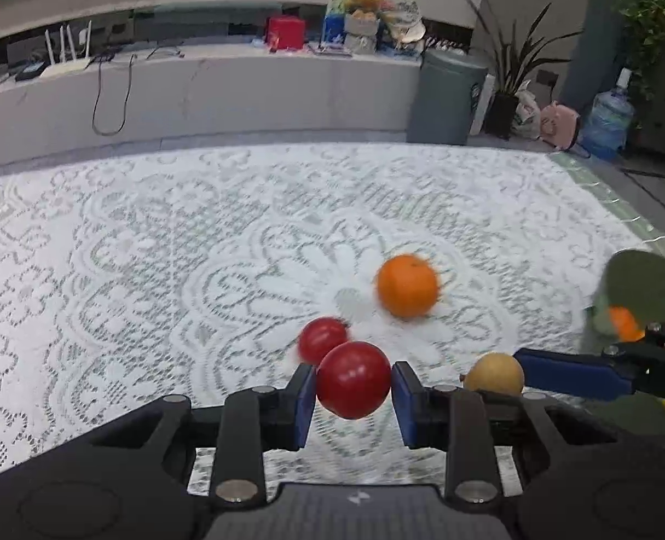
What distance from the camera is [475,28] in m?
1.660

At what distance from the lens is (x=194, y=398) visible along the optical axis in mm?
228

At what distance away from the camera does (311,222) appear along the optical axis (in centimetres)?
37.5

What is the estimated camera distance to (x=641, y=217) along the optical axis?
51.3 cm

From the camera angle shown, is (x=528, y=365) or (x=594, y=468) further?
(x=528, y=365)

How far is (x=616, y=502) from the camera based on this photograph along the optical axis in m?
0.045

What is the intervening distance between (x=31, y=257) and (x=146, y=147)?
118.1 cm

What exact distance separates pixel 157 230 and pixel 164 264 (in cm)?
5.0

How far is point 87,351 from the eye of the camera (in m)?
0.238

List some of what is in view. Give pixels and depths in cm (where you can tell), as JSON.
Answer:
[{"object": "orange", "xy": [407, 285], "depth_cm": 28.0}, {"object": "red tomato", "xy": [354, 378], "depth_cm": 14.3}, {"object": "lace cloth", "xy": [81, 266]}]

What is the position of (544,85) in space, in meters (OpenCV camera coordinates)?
(1.230, -1.098, 1.997)

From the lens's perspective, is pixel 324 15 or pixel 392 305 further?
pixel 324 15

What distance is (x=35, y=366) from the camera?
221 mm

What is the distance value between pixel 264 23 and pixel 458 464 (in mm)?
1787

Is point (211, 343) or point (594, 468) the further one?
point (211, 343)

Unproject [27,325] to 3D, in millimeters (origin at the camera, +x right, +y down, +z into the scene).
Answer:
(-232, 41, 244)

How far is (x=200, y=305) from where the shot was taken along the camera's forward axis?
0.285 meters

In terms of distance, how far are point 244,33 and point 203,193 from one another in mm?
1439
